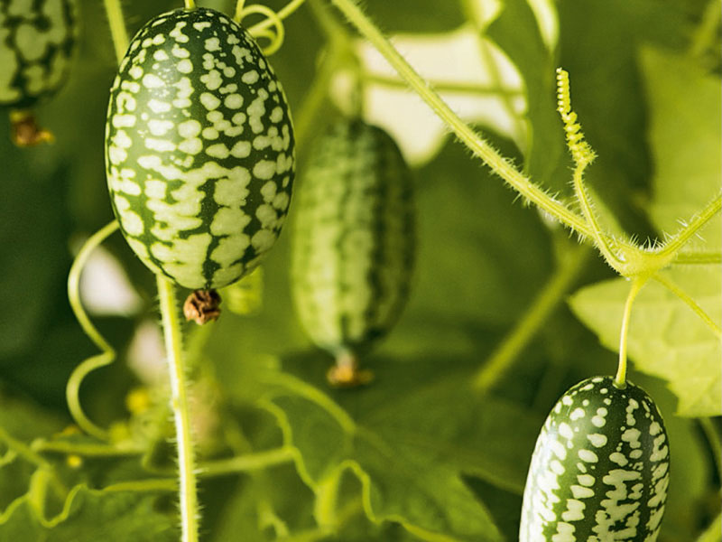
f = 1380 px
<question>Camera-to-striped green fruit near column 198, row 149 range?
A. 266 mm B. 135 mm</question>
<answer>B</answer>
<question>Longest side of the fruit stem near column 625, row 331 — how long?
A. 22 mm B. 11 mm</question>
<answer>B</answer>
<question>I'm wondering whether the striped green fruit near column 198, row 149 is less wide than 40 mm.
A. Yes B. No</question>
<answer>A</answer>
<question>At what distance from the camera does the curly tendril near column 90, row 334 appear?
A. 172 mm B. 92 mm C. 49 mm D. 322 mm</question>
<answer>A</answer>
